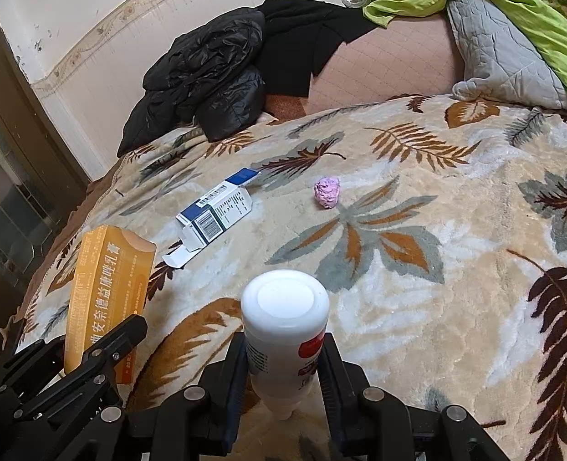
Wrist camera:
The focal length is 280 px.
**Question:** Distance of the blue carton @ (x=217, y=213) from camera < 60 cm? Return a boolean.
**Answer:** True

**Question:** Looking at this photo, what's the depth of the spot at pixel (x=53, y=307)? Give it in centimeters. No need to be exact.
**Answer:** The spot at pixel (x=53, y=307) is at a depth of 33 cm.

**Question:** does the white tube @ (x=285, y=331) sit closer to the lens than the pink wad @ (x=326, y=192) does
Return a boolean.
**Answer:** True

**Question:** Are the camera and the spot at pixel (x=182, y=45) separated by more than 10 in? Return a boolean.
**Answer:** True

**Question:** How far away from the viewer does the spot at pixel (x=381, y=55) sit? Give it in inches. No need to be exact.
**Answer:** The estimated depth of the spot at pixel (x=381, y=55) from the camera is 20 in.

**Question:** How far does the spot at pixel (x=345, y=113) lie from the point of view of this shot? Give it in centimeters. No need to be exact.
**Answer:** The spot at pixel (x=345, y=113) lies at roughly 49 cm from the camera.

